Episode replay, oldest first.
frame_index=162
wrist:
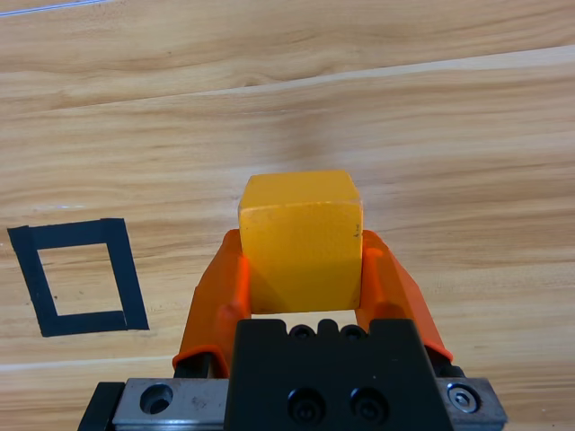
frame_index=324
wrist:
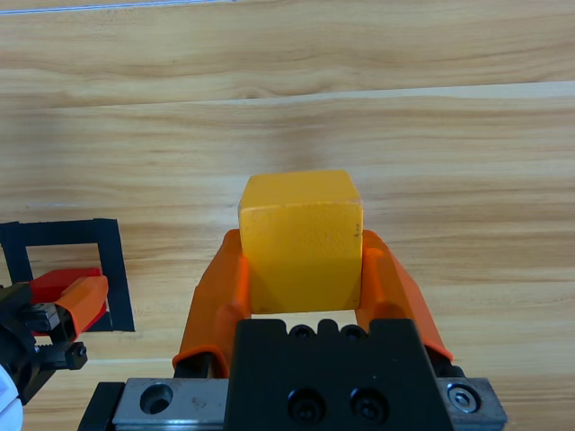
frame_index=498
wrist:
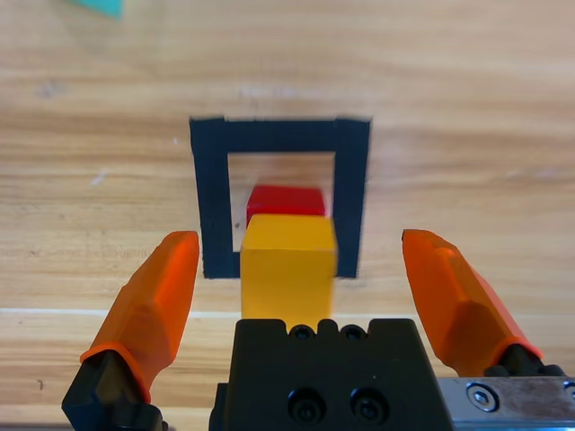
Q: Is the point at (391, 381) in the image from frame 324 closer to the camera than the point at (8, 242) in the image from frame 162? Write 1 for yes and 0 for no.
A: 1
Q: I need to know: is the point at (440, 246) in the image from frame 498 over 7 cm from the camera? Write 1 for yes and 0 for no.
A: 1
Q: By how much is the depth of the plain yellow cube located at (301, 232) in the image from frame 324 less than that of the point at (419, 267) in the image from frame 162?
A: 16.2 cm
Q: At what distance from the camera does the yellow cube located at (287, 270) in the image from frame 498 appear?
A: 14.2 cm
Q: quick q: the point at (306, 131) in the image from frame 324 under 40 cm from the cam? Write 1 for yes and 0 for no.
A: 1
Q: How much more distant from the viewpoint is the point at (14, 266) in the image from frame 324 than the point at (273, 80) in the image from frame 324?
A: 4.1 cm
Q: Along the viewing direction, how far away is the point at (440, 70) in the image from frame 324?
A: 25.1 cm
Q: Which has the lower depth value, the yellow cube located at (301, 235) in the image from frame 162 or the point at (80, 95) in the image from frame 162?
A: the yellow cube located at (301, 235) in the image from frame 162
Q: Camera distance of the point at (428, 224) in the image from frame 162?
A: 27.0 cm
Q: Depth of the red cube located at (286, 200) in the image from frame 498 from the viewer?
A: 20.1 cm
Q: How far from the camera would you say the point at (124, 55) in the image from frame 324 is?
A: 25.3 cm
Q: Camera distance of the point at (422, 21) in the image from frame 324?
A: 24.3 cm
